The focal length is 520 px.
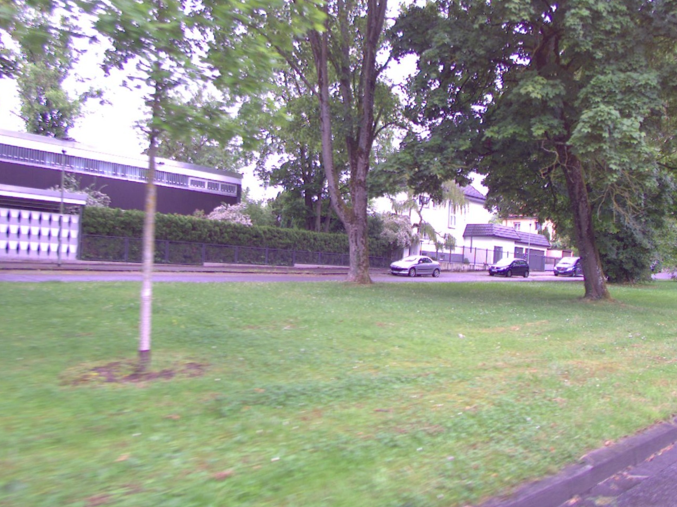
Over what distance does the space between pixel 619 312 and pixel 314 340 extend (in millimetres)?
9006

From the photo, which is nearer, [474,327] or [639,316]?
[474,327]

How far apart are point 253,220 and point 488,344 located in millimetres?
26776

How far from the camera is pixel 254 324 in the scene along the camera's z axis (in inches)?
318

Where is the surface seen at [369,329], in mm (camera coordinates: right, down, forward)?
(472, 1124, 8001)

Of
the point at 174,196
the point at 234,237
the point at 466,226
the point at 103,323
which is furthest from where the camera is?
the point at 466,226

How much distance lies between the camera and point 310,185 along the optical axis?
3537 cm

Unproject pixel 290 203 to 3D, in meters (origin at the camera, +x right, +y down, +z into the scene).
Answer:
(-3.48, -3.47, 38.38)

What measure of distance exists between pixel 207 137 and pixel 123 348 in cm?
253

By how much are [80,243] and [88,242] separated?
1.18 feet

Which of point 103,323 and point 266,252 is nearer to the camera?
point 103,323

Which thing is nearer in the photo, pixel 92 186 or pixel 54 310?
pixel 54 310

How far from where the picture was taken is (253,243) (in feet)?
102

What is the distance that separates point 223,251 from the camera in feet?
97.2

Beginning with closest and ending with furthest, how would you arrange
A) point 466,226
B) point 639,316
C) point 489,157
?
1. point 639,316
2. point 489,157
3. point 466,226

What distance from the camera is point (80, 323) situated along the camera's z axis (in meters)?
7.28

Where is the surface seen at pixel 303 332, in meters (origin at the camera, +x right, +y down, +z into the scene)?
(-0.49, 1.09, 7.41)

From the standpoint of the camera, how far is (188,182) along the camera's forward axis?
34.4 meters

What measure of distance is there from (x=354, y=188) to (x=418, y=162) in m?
4.83

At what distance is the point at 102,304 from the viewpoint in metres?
9.57

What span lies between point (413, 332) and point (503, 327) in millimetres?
2458

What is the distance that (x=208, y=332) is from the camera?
22.6 feet

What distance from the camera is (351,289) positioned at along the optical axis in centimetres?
1544
